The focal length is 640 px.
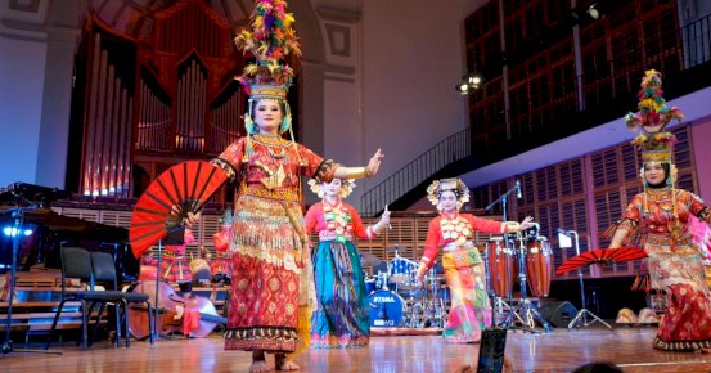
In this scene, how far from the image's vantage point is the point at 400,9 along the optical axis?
49.6ft

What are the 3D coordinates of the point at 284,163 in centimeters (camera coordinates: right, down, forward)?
(-40, -13, 364)

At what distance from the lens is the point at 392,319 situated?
29.0 feet

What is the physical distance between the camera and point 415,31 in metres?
15.3

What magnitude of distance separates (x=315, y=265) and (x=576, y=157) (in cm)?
864

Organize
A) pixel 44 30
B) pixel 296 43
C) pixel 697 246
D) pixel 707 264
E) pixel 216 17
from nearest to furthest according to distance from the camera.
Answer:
pixel 296 43 → pixel 697 246 → pixel 707 264 → pixel 44 30 → pixel 216 17

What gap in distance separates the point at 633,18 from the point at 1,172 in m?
11.7

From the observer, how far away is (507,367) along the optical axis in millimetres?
1757

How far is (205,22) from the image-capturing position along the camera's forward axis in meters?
14.5

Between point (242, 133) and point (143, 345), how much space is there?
8.47m

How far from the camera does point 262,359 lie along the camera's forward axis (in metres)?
3.33

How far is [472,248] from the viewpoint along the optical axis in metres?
5.99

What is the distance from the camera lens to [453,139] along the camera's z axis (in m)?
15.2

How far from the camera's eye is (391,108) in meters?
14.7

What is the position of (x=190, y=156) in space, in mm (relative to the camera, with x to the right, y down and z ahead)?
(-3483, -640, 13553)

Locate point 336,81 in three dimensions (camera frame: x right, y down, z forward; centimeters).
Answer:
(-43, -236, 1439)

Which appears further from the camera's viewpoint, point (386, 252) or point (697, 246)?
point (386, 252)

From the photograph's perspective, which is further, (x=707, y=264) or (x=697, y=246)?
(x=707, y=264)

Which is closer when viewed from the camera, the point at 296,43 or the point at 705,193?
the point at 296,43

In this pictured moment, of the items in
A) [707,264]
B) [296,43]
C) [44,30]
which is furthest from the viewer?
[44,30]

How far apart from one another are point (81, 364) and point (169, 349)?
1.56 meters

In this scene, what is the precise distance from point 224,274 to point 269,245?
19.8 ft

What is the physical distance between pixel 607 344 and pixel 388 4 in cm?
1127
